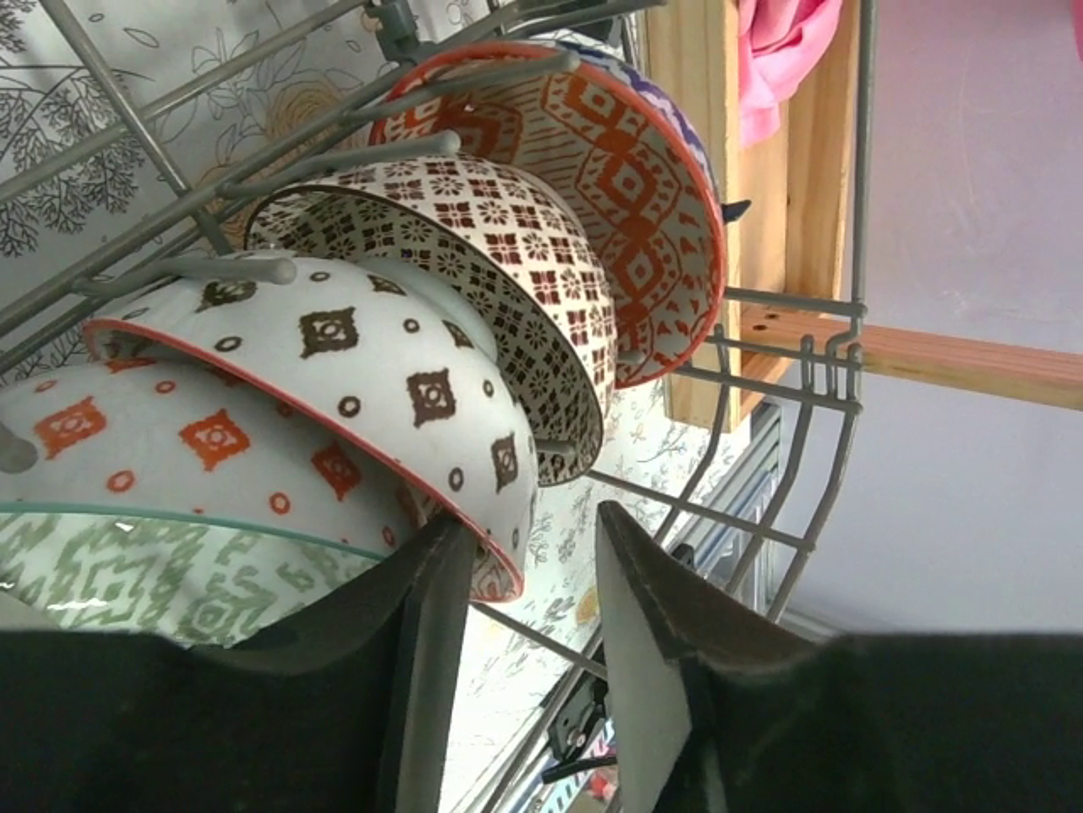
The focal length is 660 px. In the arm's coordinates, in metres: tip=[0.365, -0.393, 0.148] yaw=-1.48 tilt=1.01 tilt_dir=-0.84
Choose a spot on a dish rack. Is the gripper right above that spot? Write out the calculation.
Dish rack: at (836, 393)
Going straight down, the gripper lands at: (527, 496)
Error right in the image ≈ 0.193 m
Error up in the image ≈ -0.021 m (measured parallel to the ground, though from here the point appears above the landing spot)
Image right, in the arm's axes = (cos(yaw), sin(yaw)) = (cos(-1.48), sin(-1.48)) = (0.091, -0.996)
Image up, in the arm's axes = (-sin(yaw), cos(yaw)) = (0.996, 0.091)
Move = error right × image right + error up × image up = 0.193 × (0.091, -0.996) + (-0.021) × (0.996, 0.091) = (-0.003, -0.194) m
Target = tip + move = (0.365, -0.393) + (-0.003, -0.194) = (0.362, -0.587) m
Length of the move = √((-0.003)² + (-0.194)²) = 0.194 m
Lined up (within 0.02 m)? 0.194 ≥ 0.02, so no
